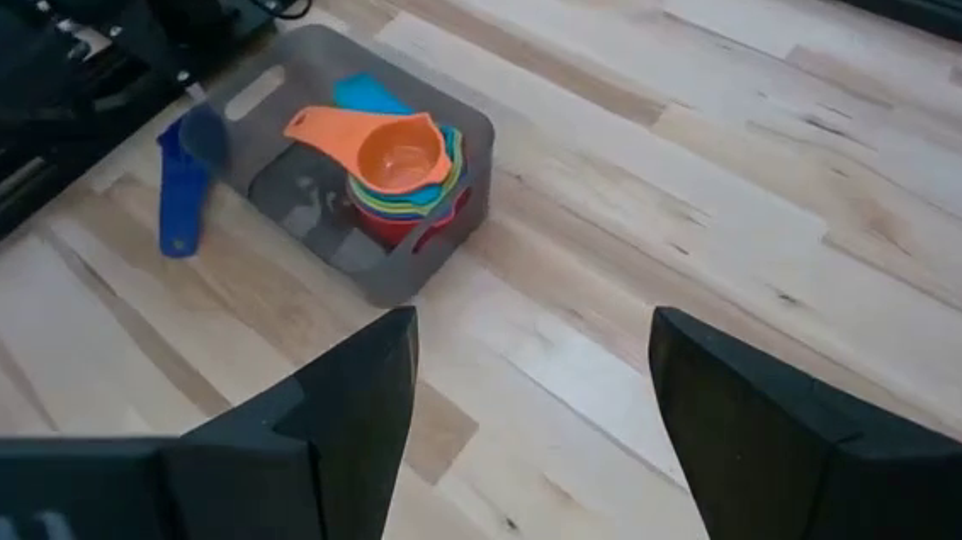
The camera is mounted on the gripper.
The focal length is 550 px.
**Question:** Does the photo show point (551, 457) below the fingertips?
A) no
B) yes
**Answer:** B

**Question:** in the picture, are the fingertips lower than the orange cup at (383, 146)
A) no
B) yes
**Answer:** B

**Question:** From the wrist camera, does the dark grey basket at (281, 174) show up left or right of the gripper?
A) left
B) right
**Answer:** A

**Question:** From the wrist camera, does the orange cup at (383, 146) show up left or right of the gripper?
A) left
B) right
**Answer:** A

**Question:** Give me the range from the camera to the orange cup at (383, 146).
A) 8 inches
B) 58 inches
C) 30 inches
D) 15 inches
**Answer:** D

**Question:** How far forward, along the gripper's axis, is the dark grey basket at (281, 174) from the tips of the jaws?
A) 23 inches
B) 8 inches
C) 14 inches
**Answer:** C

